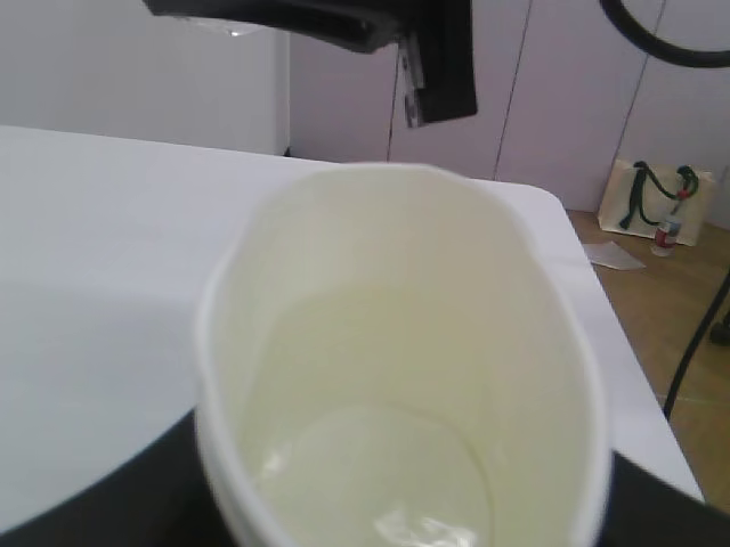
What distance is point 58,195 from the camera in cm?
39.9

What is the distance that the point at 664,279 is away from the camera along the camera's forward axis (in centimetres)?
173.9

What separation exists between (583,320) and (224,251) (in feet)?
0.728

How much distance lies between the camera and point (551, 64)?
181.3cm

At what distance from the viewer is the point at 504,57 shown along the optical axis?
1.792 m

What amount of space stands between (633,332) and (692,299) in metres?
0.307

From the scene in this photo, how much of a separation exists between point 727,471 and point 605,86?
1241mm

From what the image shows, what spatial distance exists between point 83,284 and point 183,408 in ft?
0.379

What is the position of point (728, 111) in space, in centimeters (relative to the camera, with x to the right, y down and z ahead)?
(122.7, -48.6, 191.3)

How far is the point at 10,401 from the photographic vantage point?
241mm

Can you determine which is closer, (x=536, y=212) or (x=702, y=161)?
(x=536, y=212)

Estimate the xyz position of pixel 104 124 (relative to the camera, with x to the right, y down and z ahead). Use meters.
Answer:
(-0.389, -0.194, 0.844)

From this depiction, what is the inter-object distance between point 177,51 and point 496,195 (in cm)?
81.0

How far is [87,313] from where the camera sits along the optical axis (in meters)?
0.294

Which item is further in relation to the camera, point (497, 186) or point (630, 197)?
point (630, 197)

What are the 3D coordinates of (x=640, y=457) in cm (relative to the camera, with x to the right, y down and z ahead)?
(12.0, 8.8, 24.7)

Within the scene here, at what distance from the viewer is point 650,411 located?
0.891 feet

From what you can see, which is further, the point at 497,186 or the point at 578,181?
the point at 578,181

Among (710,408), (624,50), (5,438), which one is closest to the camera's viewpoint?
(5,438)

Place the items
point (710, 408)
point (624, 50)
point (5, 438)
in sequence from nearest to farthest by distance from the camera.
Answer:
point (5, 438)
point (710, 408)
point (624, 50)

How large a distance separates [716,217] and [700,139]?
13.08 inches

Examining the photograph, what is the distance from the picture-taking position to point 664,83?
6.128 feet

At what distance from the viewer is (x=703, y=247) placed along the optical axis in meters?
1.946
